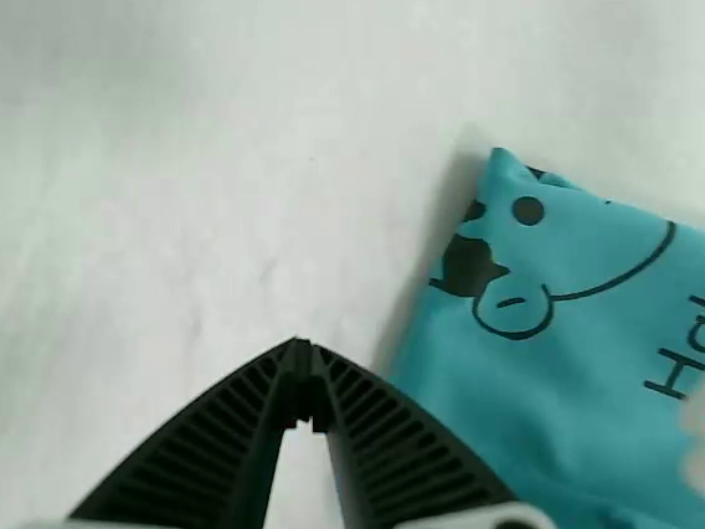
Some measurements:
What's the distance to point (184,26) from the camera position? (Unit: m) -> 0.186 meters.
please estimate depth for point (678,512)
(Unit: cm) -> 22.4 centimeters.
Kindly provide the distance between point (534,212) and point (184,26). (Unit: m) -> 0.133 meters.
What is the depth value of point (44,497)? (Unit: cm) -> 20.7 centimeters.
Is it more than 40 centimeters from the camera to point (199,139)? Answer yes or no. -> No.
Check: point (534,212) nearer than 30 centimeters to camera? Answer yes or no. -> Yes.
